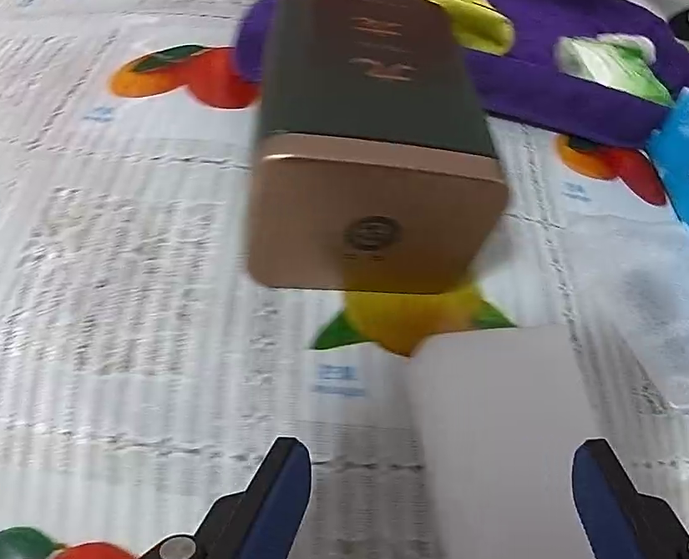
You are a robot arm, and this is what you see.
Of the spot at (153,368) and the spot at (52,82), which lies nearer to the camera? The spot at (153,368)
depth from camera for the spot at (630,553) Approx. 6.6 centimetres
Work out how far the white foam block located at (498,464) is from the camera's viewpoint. Approx. 13.1 centimetres
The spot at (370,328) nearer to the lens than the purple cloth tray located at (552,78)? Yes
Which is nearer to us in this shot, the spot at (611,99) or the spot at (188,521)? The spot at (188,521)
